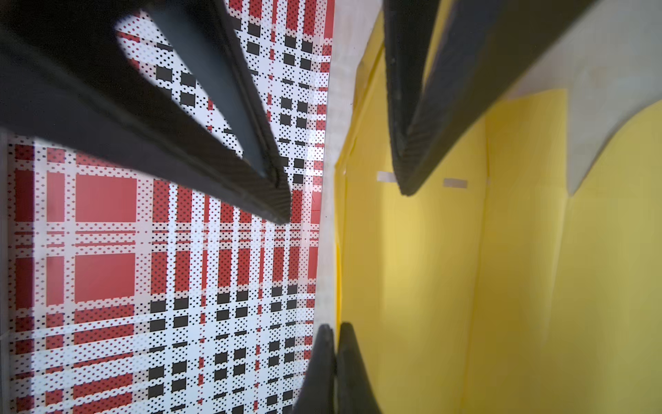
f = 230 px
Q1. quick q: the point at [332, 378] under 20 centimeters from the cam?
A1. yes

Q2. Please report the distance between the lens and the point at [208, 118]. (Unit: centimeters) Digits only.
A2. 41.4

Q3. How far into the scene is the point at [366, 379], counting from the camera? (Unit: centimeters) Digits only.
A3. 6.6

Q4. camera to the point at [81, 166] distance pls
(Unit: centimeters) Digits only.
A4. 34.6

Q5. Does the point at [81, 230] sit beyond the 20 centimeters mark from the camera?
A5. yes

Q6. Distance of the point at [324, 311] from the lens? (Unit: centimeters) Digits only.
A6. 40.8

